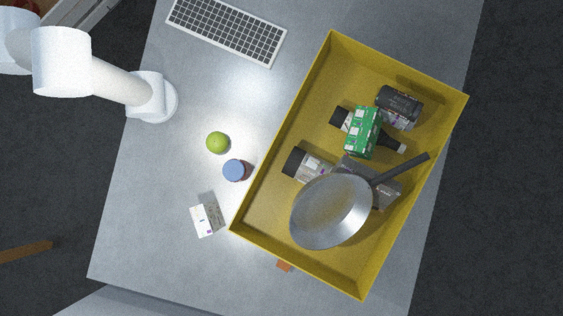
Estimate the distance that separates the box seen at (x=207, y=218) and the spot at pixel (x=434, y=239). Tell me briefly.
Close to 4.5ft.

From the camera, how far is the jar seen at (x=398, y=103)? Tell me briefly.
3.6ft, roughly.

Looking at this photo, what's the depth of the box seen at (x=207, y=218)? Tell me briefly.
It's roughly 3.6ft from the lens.

